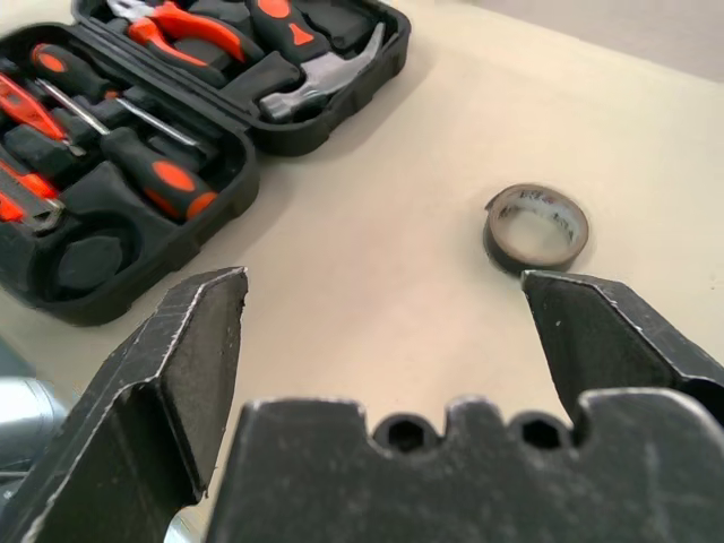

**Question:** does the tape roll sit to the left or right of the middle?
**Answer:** right

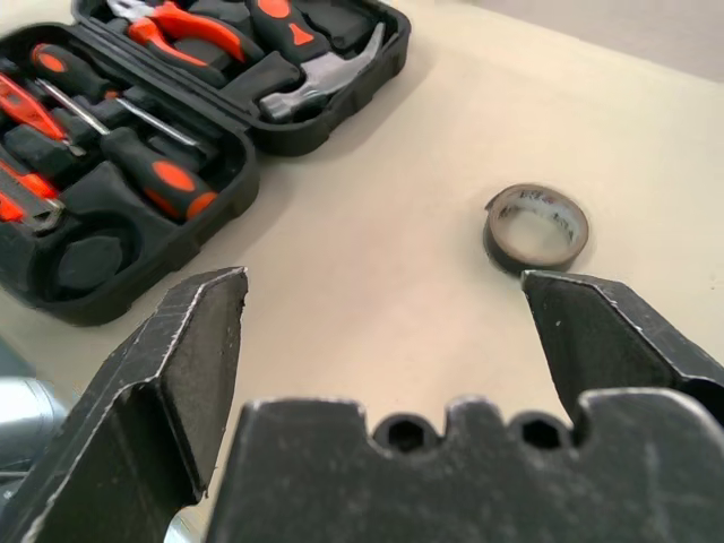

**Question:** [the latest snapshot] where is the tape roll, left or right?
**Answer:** right

